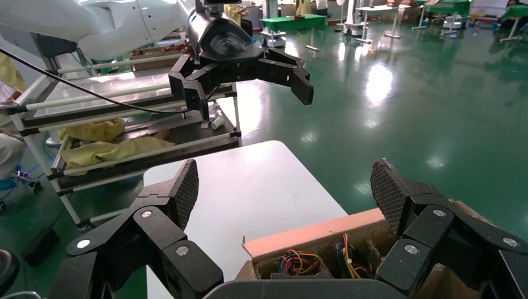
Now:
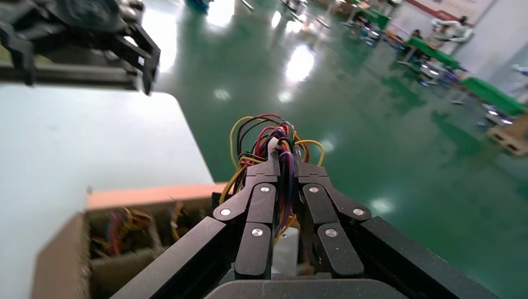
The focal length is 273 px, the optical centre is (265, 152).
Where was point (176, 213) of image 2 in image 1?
[346, 247]
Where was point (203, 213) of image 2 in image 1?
[371, 243]
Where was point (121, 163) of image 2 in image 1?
[253, 213]
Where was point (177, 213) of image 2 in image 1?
[346, 247]
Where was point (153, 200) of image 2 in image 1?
[315, 237]
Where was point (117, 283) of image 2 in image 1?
out of view
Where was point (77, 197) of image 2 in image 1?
[225, 253]
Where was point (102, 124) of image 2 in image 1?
[227, 181]
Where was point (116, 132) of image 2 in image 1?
[240, 185]
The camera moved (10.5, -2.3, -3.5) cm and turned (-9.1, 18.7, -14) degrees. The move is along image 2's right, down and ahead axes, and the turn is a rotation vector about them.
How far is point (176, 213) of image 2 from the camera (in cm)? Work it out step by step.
Match in image 1: (346, 247)
Lens distortion: small
Corrected for the turn = (346, 247) rotated by (9.1, -18.7, 14) degrees = (236, 204)
Parallax in x = 236 − 176 = 60 px
Pixels from centre = 236 − 265 = -29 px
Depth = (focal length × move right − pixels from centre × move ahead) / parallax = (273 × 10.5 − (-29) × (-3.5)) / 60 = (2866.5 − 101.5) / 60 = 2765 / 60 = 46.1 cm
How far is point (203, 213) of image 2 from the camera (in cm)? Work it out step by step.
Match in image 1: (371, 243)
Lens distortion: small
Corrected for the turn = (371, 243) rotated by (9.1, -18.7, 14) degrees = (258, 204)
Parallax in x = 258 − 203 = 55 px
Pixels from centre = 258 − 265 = -7 px
Depth = (focal length × move right − pixels from centre × move ahead) / parallax = (273 × 10.5 − (-7) × (-3.5)) / 55 = (2866.5 − 24.5) / 55 = 2842 / 55 = 51.7 cm
